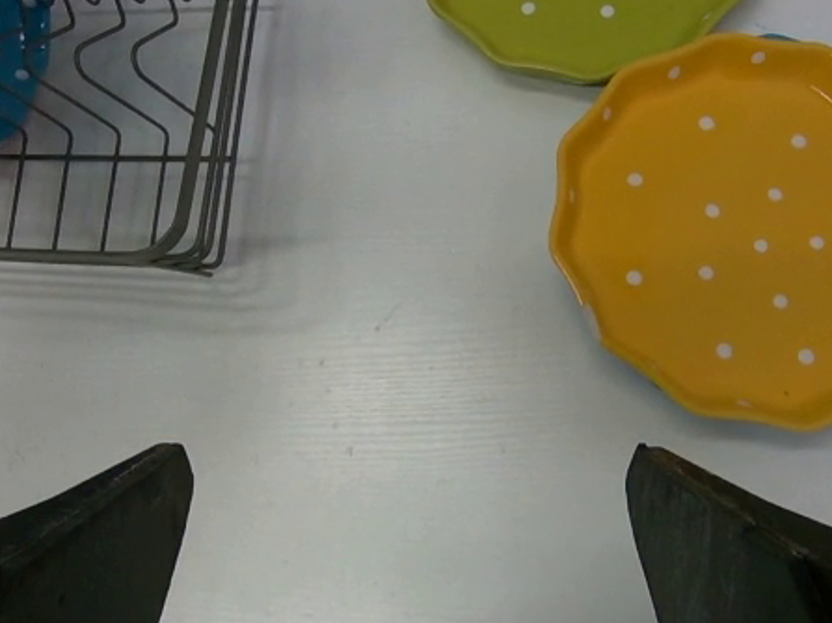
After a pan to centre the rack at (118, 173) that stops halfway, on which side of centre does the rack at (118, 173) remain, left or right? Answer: Left.
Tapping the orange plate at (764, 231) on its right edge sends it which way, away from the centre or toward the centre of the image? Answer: Toward the centre.
